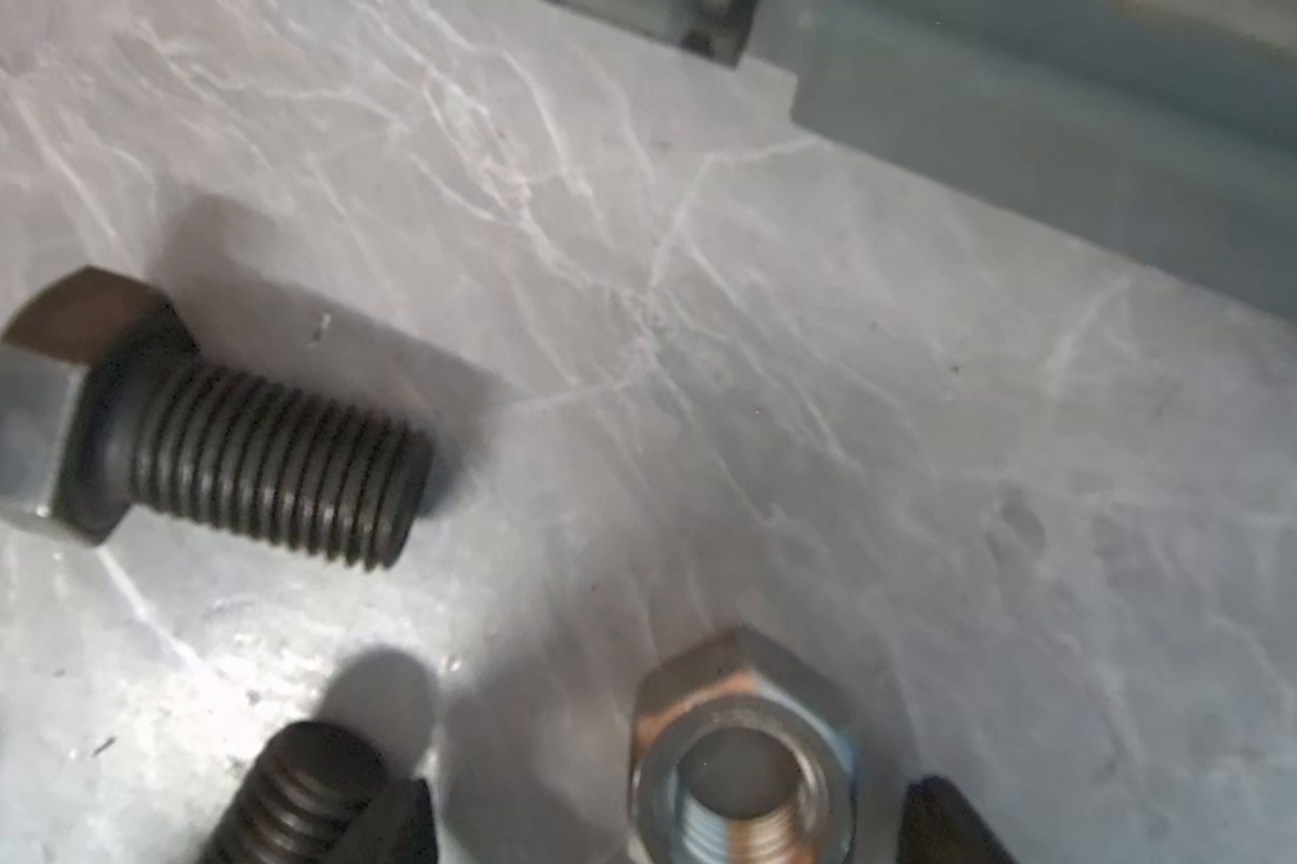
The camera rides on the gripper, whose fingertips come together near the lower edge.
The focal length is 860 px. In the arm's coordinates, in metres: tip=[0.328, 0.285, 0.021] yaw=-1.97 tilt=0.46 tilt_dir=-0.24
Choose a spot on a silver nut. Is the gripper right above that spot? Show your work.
Silver nut: at (740, 775)
Going straight down, the gripper lands at: (657, 824)
Gap right in the picture ≈ 0.009 m
Gap up in the picture ≈ 0.003 m
Picture right, in the arm's axes = (cos(yaw), sin(yaw)) = (cos(-1.97), sin(-1.97)) = (-0.389, -0.921)
Picture up, in the arm's axes = (-sin(yaw), cos(yaw)) = (0.921, -0.389)
Move = gap right * picture right + gap up * picture up = 0.009 * (-0.389, -0.921) + 0.003 * (0.921, -0.389) = (-0.001, -0.009) m
Goal = tip + move = (0.328, 0.285) + (-0.001, -0.009) = (0.327, 0.276) m
Distance to move = sqrt((-0.001)^2 + (-0.009)^2) = 0.009 m
Lined up (within 0.02 m)? 0.009 < 0.02, so yes
